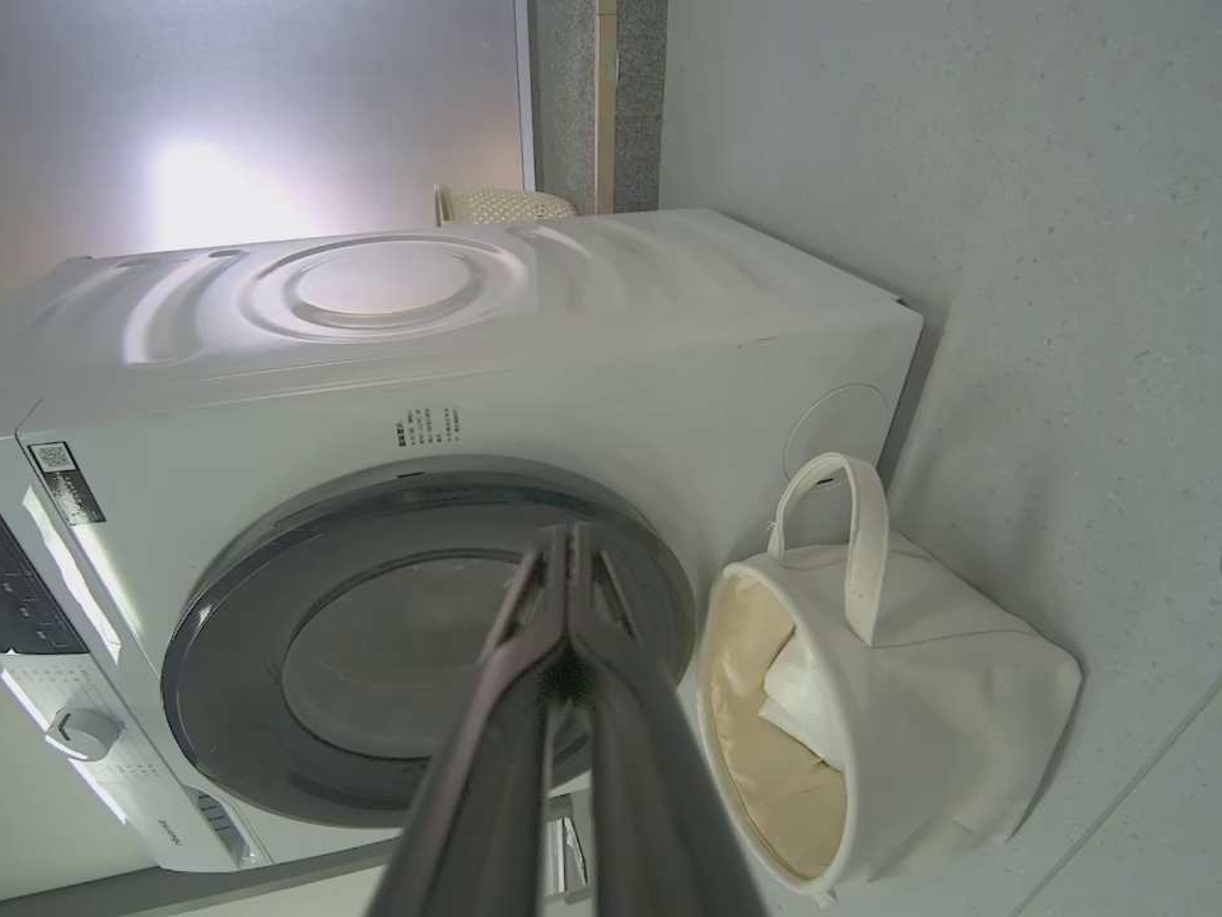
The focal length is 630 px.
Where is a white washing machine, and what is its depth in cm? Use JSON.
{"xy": [210, 479], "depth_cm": 44.8}
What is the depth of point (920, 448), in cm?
61.7
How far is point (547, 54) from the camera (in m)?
1.193
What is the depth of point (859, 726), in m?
0.449
